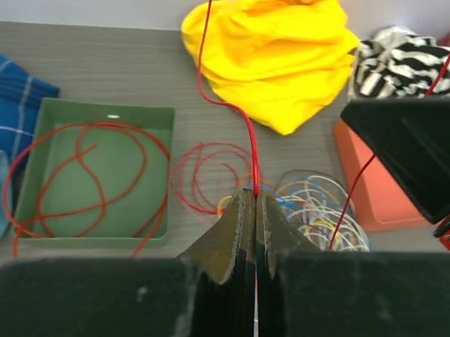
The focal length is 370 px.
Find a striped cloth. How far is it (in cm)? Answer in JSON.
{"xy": [4, 96], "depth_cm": 49.6}
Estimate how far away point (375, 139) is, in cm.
19.6
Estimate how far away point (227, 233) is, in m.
0.096
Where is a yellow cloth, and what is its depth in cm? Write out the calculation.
Location: (277, 61)
Opposite edges: (208, 78), (357, 38)
Size in the image = sqrt((357 - 208)^2 + (78 - 38)^2) = 154 px
Actual size: about 27.8 cm
Distance from the camera = focal length * actual size / size in the image = 370 * 27.8 / 154 = 66.8 cm
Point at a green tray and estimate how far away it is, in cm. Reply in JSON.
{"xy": [115, 159], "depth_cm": 55.2}
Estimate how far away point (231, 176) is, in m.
0.585
